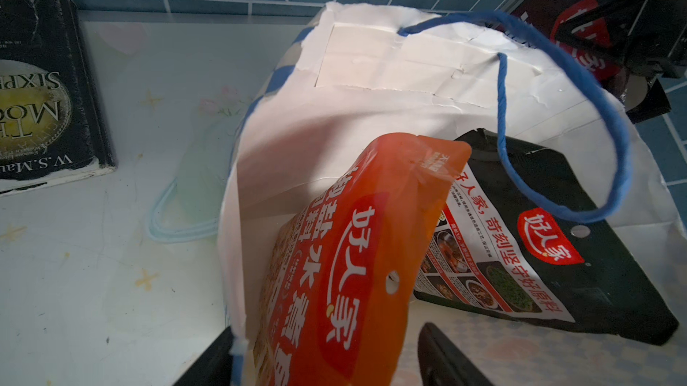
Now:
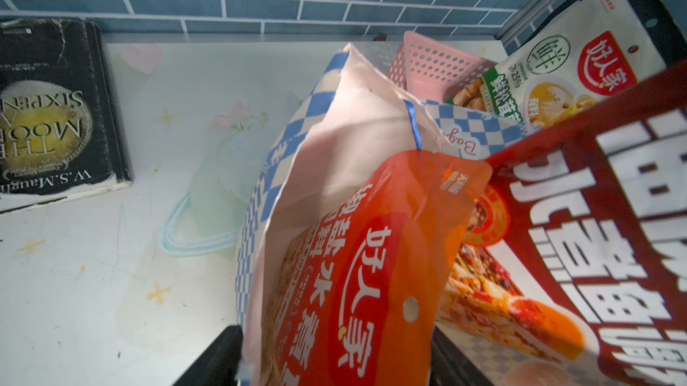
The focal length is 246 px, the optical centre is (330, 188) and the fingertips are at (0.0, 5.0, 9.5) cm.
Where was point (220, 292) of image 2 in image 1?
[209, 277]
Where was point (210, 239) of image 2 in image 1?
[198, 226]
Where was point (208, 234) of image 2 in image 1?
[196, 221]
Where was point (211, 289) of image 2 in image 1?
[200, 274]
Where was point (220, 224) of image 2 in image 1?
[208, 211]
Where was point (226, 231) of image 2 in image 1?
[215, 217]
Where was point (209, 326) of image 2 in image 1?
[198, 311]
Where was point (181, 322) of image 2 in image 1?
[170, 307]
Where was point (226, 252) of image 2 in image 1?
[215, 238]
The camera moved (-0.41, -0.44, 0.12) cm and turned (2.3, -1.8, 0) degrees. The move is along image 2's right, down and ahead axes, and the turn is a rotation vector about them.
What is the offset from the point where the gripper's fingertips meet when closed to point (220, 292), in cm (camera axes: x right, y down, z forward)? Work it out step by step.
Match in image 1: (209, 277)
Lens distortion: small
With the camera's turn undone = (209, 277) rotated by (-2.3, 1.8, 0) degrees = (217, 287)
Parallax in y = 287 - 292 = -5 px, too small to triangulate
Estimated depth ~ 30.1 cm
Right of the camera ~ -13.4 cm
Down from the camera ~ 11.8 cm
From the fingertips = (right, down, depth) - fingertips = (-13.4, 11.8, 30.1) - (0.0, 5.0, 9.5) = (-13.4, 6.8, 20.6) cm
Is that point where the fingertips would close? no
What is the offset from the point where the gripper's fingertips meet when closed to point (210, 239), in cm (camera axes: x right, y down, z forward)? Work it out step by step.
Match in image 1: (198, 226)
Lens distortion: small
With the camera's turn undone = (198, 226) rotated by (-2.3, 1.8, 0) degrees = (207, 235)
Parallax in y = 235 - 239 = -4 px, too small to triangulate
Estimated depth ~ 31.2 cm
Right of the camera ~ -15.2 cm
Down from the camera ~ 6.0 cm
From the fingertips = (right, down, depth) - fingertips = (-15.2, 6.0, 31.2) - (0.0, 5.0, 9.5) = (-15.2, 1.0, 21.7) cm
Is that point where the fingertips would close? no
